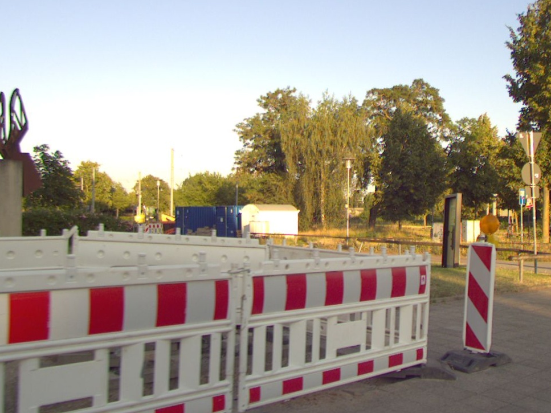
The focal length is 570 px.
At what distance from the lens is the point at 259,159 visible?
58.0m

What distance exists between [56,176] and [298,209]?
19312mm

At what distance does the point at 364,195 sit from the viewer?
157 feet

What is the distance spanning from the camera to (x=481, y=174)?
52264 mm

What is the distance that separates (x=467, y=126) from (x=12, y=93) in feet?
148

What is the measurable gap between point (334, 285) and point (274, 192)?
44.6m

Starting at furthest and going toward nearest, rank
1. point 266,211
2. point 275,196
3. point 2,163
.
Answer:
point 275,196
point 266,211
point 2,163

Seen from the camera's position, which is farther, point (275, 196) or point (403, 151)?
point (275, 196)

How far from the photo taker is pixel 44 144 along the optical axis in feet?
130

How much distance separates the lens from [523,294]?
34.0 feet

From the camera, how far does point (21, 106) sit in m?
15.2

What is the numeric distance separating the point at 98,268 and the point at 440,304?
558 centimetres

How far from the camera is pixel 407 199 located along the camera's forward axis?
43353 mm

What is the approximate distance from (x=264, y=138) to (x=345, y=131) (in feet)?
47.5

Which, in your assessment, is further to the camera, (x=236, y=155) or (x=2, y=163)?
(x=236, y=155)

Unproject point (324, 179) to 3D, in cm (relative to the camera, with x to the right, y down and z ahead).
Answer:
(378, -201, 4331)

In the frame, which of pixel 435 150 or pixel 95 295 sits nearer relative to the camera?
pixel 95 295

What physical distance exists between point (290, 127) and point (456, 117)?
1835 centimetres

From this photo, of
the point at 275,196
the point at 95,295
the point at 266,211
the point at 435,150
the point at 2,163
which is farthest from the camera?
the point at 275,196

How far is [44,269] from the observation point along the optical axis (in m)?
5.83

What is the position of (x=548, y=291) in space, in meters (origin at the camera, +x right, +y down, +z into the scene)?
(5.41, 1.61, 10.88)

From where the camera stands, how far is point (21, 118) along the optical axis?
15.3 meters

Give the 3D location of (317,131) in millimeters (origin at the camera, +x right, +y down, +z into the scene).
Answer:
(3319, -5552, 43721)
